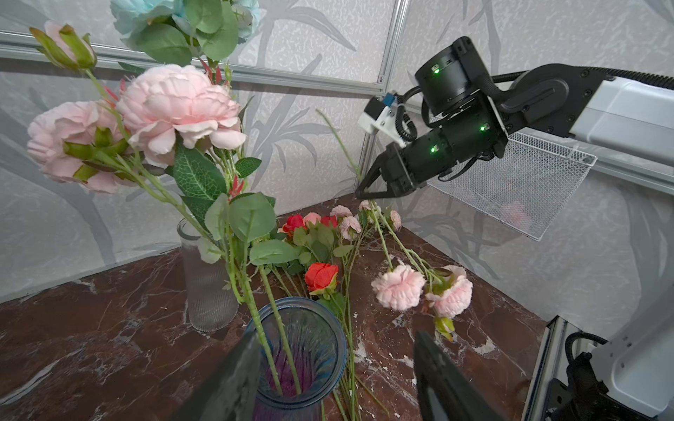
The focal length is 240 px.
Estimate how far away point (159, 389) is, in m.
0.360
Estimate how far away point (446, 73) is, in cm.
27.6
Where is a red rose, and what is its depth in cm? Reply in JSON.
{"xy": [321, 274], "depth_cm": 51.8}
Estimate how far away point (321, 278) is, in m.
0.512
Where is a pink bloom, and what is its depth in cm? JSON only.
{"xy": [398, 285], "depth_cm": 37.1}
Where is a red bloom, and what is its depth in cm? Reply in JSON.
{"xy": [293, 222], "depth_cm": 62.0}
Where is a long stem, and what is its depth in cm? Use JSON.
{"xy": [282, 334], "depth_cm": 25.6}
